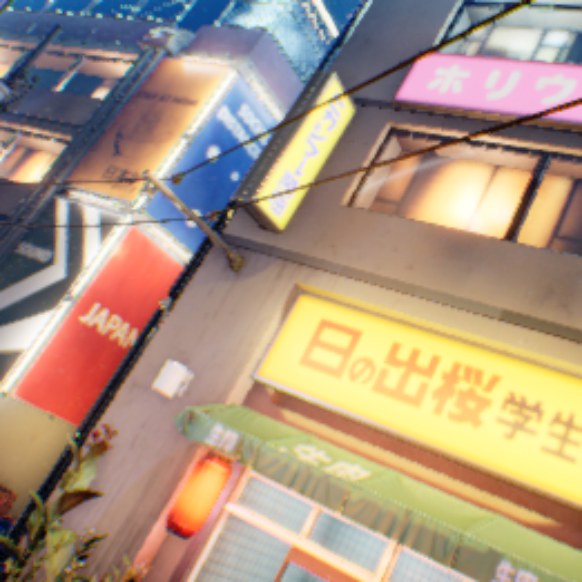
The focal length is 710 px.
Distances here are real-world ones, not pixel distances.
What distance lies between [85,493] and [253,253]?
12.5 ft

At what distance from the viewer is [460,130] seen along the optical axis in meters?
10.3

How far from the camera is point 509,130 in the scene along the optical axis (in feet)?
32.4

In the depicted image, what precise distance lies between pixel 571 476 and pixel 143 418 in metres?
5.84

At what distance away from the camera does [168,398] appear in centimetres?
1057

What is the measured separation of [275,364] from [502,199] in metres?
4.01

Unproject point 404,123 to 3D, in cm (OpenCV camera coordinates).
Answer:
(184, -268, 1098)

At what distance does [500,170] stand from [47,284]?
10917 millimetres

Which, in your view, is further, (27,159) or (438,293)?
(27,159)

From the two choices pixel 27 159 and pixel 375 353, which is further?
pixel 27 159

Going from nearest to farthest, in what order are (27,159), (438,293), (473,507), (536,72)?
(473,507)
(438,293)
(536,72)
(27,159)

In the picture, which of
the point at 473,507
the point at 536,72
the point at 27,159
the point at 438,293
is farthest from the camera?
the point at 27,159

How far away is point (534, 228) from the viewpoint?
9.63 m

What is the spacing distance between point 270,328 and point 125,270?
8145mm

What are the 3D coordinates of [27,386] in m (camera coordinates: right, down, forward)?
(-5.21, 1.85, 16.67)

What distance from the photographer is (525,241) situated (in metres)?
9.60

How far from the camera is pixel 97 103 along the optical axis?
815 inches

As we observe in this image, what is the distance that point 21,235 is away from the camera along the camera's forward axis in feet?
61.1

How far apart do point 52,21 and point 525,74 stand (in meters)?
19.2

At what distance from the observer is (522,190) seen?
10.0m

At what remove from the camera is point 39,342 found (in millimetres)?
16561

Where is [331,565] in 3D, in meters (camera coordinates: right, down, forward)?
(0.56, 3.08, 8.62)

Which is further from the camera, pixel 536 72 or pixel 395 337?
pixel 536 72
